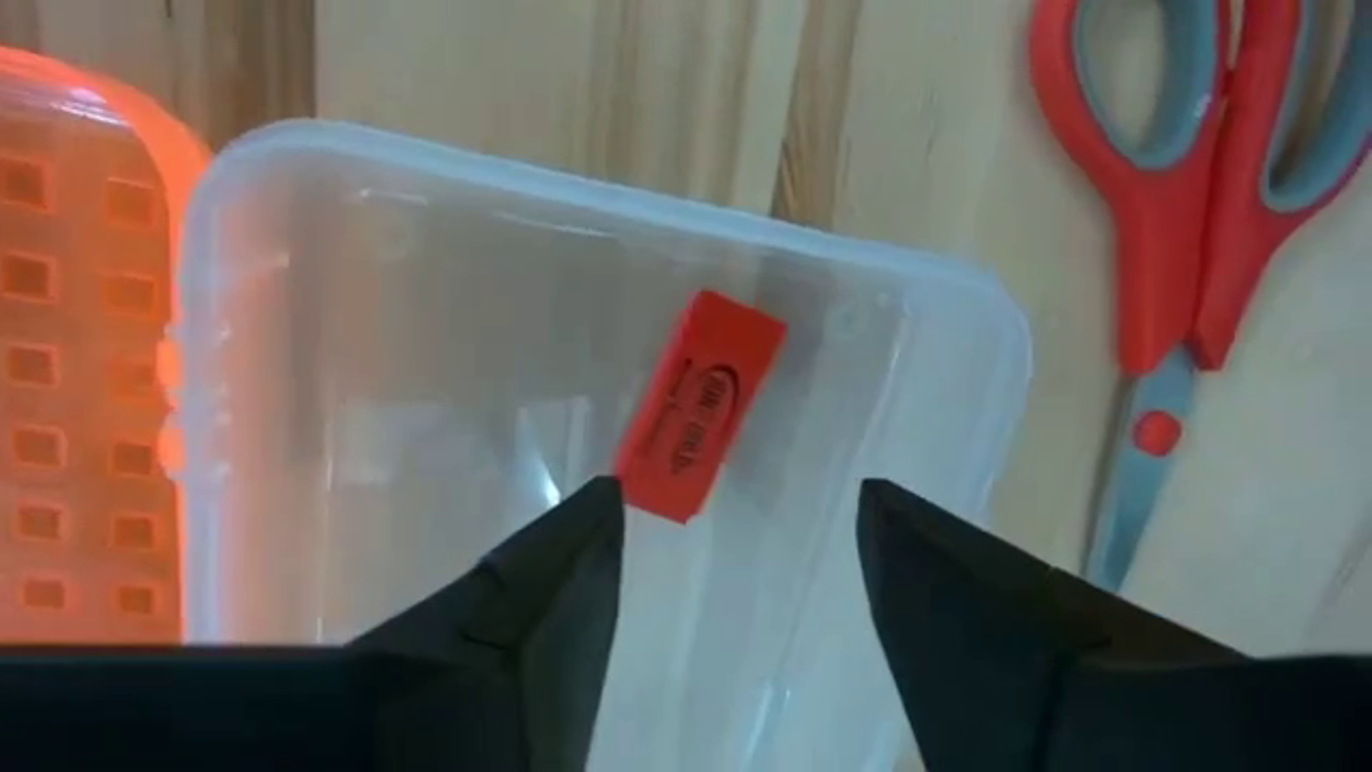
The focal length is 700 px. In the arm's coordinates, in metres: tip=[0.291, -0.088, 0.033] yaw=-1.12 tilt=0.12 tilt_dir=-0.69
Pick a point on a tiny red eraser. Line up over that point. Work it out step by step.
Tiny red eraser: at (702, 408)
Going straight down, the gripper lands at: (719, 429)
Error right in the image: about -0.004 m
Error up in the image: about 0.005 m
Image right, in the arm's axes = (cos(yaw), sin(yaw)) = (cos(-1.12), sin(-1.12)) = (0.436, -0.900)
Image up, in the arm's axes = (-sin(yaw), cos(yaw)) = (0.900, 0.436)
Move = error right * image right + error up * image up = -0.004 * (0.436, -0.900) + 0.005 * (0.900, 0.436) = (0.003, 0.006) m
Target = tip + move = (0.291, -0.088) + (0.003, 0.006) = (0.294, -0.082) m
Distance to move = sqrt(0.003^2 + 0.006^2) = 0.007 m
Lined up before the move (within 0.02 m)? 0.007 < 0.02, so yes
